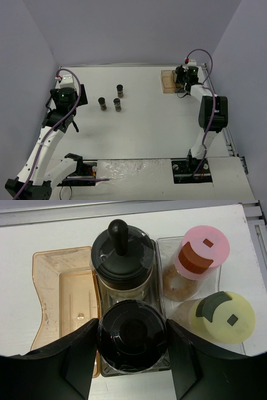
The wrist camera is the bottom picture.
* **the yellow-capped jar near (223,316) camera depth:** 14.0 centimeters.
* **the black-capped jar near (132,343) distance from lens:** 11.6 centimeters.
* **estimated width of the knob near (121,254):** 1.4 centimeters.
* **the black-capped jar near (132,343) real width:** 5.1 centimeters.
